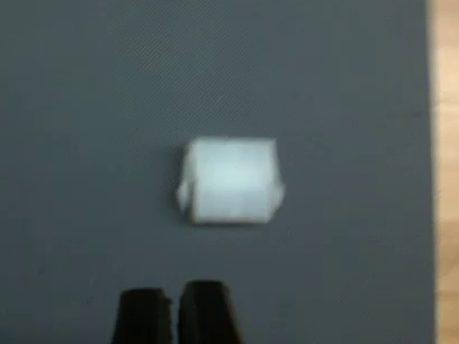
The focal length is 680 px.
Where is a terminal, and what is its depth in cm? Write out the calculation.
Position in the image: (230, 181)
Edges: (180, 180), (281, 180)
Size in pixels = 281 - 180 = 101 px
True size ≈ 3.2 cm
Depth = focal length * true size / size in pixels = 680 * 3.2 / 101 = 21.5 cm
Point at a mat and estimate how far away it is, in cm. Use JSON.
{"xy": [9, 29], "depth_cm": 21.5}
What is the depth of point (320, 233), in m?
0.218
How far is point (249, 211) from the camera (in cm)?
20.4
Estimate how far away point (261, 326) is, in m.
0.210
